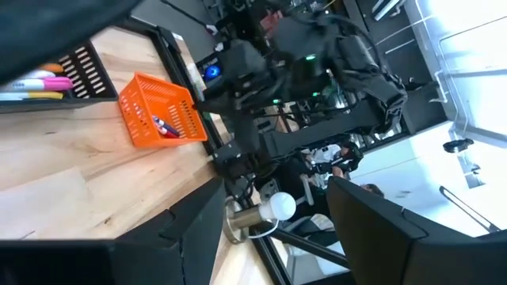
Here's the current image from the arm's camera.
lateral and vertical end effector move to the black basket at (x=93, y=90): 0.215 metres left; 0.010 metres up
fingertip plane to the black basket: 0.229 metres
